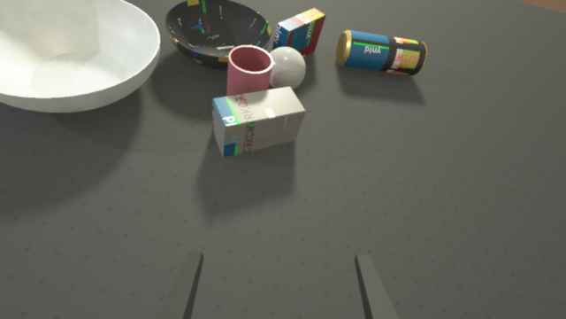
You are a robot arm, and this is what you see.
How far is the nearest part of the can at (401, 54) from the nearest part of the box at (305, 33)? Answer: Roughly 33 mm
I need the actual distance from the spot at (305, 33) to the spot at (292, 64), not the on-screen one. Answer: Roughly 86 mm
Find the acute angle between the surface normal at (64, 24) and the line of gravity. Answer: Roughly 44 deg
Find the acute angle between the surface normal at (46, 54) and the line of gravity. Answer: Roughly 27 deg
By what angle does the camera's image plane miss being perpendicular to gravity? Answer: Roughly 38 deg
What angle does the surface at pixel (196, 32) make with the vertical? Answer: Roughly 45 deg
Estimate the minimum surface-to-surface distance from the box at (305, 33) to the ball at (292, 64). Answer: Roughly 6 mm
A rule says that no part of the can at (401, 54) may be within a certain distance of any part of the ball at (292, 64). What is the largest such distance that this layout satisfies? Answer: Roughly 80 mm
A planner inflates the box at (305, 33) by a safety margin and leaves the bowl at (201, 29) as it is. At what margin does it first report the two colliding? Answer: Roughly 4 mm
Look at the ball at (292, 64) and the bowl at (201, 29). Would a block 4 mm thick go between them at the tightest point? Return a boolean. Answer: True
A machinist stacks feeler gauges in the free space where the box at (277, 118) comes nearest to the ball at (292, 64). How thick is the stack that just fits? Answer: Roughly 34 mm
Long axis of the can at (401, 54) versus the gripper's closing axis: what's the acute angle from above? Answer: Roughly 4 deg
